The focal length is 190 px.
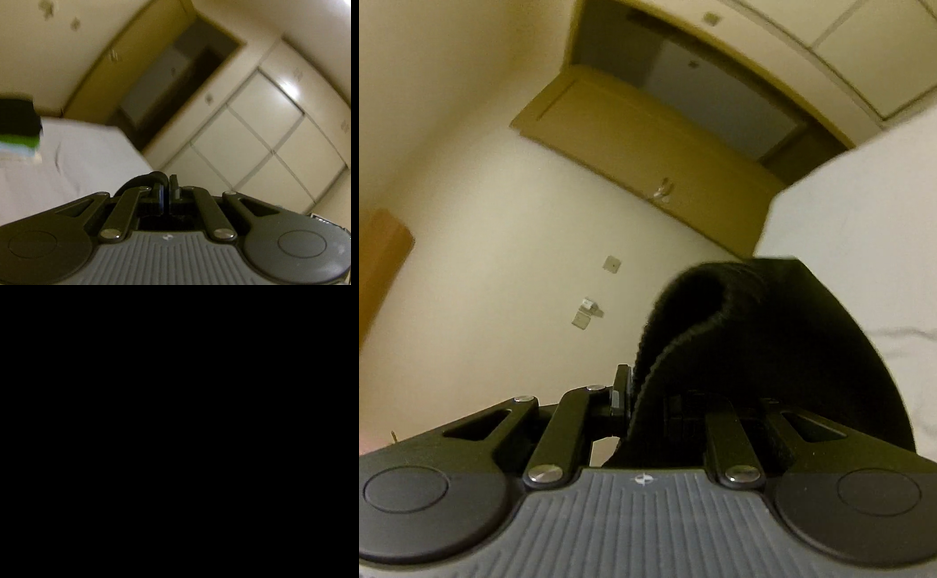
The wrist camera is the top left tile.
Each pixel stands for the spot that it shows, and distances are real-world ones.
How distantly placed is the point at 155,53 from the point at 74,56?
0.957 m

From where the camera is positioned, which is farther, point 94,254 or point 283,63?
point 283,63

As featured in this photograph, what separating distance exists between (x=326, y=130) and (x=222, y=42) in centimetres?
168.3

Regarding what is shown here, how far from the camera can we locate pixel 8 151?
0.525 meters

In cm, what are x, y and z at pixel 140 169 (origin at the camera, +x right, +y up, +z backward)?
(-25.9, -20.0, -141.5)

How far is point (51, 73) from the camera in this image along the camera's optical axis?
4.453 feet

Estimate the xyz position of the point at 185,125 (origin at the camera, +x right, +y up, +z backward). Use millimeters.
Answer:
(116, 192, -2255)

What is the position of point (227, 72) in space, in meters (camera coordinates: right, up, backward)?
(0.610, 0.815, -2.109)

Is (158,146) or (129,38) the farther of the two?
(158,146)

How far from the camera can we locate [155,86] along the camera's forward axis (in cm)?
248.4

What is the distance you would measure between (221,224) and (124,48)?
1925 mm

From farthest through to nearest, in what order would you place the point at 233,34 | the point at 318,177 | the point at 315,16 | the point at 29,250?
the point at 233,34
the point at 318,177
the point at 315,16
the point at 29,250

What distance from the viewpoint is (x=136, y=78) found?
2.151 meters

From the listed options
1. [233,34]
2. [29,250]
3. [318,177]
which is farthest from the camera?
[233,34]

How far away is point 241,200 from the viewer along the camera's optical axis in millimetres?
89

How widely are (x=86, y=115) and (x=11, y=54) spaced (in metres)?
1.129

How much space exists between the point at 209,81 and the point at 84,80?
4.515 feet

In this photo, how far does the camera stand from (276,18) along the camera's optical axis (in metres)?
1.730

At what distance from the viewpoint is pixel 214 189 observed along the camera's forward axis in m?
2.130

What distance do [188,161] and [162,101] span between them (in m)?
0.852

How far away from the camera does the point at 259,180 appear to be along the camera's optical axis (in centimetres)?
197.8

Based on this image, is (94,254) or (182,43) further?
(182,43)

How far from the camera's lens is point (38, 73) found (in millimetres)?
1243
